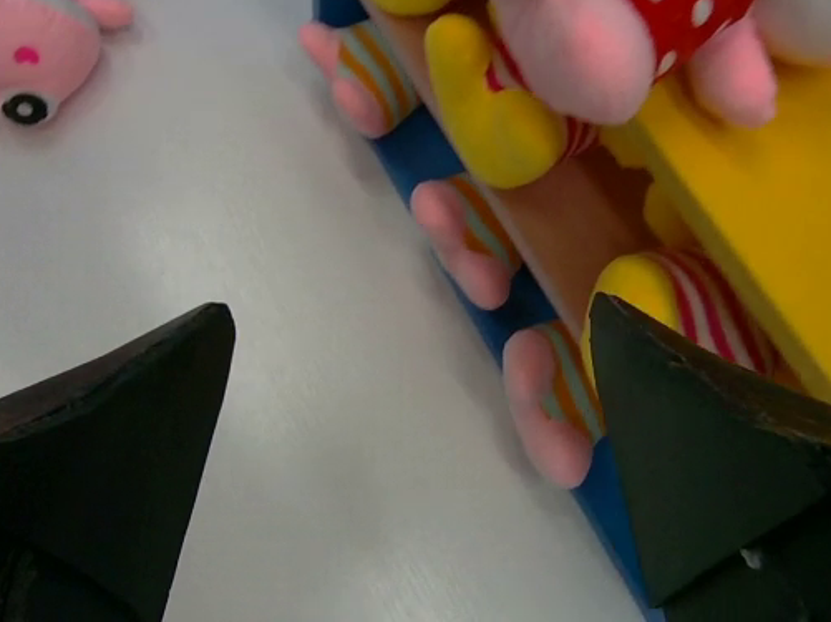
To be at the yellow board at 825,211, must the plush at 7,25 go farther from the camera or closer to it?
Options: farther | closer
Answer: closer
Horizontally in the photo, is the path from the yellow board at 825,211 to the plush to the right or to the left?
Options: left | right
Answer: left
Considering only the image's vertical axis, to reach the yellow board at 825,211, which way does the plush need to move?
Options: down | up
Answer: down
